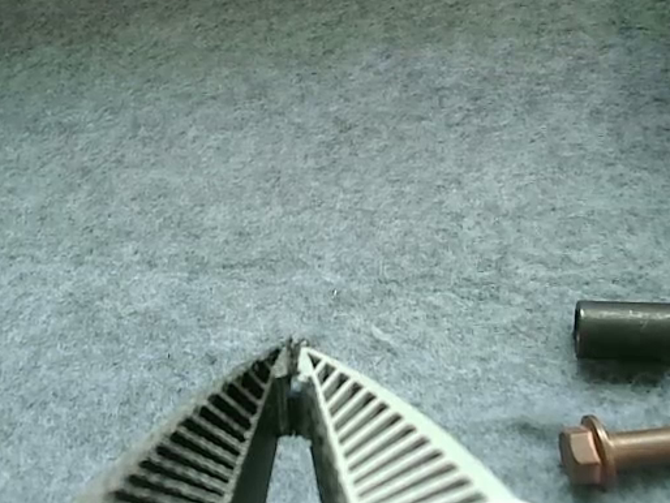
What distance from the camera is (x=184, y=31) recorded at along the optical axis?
35.9 centimetres

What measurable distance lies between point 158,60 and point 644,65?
25.5 centimetres

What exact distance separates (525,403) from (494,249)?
6.0 centimetres

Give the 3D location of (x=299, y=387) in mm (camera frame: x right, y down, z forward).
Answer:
(-7, 27, 117)

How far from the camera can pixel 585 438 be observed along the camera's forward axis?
16.1 centimetres

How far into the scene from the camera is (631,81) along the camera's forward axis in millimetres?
255

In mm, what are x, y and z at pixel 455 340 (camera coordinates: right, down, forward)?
(41, 31, 201)

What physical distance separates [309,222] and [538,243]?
9.1cm

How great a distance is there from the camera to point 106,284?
0.25m

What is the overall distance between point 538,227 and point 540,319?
39 mm

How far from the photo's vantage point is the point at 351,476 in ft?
0.30

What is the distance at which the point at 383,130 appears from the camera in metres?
0.27

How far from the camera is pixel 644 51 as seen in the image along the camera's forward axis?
264mm

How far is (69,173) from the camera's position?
0.991ft

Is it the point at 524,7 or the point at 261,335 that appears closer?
the point at 261,335

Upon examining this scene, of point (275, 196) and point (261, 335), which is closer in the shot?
point (261, 335)

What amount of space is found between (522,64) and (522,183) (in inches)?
2.87

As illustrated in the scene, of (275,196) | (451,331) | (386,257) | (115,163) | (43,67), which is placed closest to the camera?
(451,331)

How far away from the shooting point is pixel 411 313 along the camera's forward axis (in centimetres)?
21.1

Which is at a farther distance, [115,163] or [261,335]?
[115,163]

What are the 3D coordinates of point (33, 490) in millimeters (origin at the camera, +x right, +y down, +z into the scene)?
(-105, 83, 202)

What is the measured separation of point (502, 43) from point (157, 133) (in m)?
0.18

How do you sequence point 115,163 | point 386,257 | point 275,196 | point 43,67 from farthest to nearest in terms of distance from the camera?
point 43,67
point 115,163
point 275,196
point 386,257
